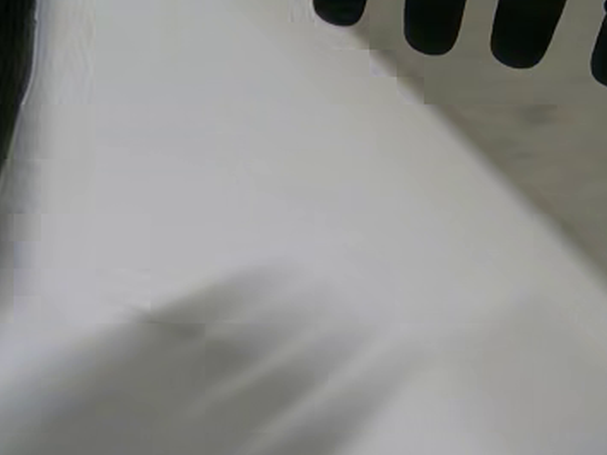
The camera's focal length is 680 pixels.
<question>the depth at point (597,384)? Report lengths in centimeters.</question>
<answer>approximately 46 centimeters</answer>
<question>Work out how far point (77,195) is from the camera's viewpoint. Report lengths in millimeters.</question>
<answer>approximately 286 millimeters</answer>
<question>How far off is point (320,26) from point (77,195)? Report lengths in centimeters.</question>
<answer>approximately 46 centimeters</answer>
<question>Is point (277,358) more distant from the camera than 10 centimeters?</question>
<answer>yep</answer>
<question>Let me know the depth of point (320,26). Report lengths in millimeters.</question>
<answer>approximately 690 millimeters</answer>
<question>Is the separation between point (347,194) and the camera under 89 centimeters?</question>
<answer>yep</answer>
